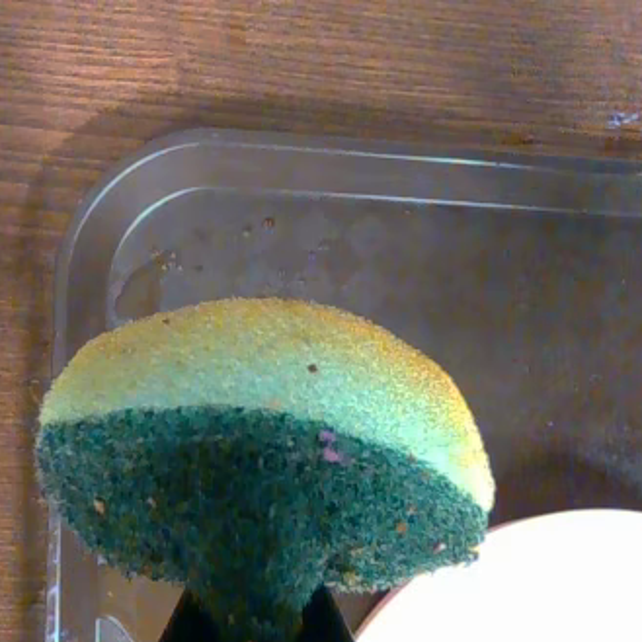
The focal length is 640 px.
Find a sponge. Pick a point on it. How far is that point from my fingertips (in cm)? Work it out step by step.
Where the fingertips would meet: pixel (257, 577), depth ≈ 9.5 cm
Sponge: pixel (264, 459), depth ≈ 7.2 cm
Ahead = object depth - fingertip depth = 7.2 - 9.5 = -2.3 cm
Right of the fingertips ≈ 0.1 cm
Down from the fingertips ≈ -2.2 cm
Distance = √(ahead² + right² + down²) = √((-2.3)² + 0.1² + (-2.2)²) = 3.2 cm
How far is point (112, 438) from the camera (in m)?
0.075
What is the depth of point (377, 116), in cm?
21.3
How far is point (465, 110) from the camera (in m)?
0.216
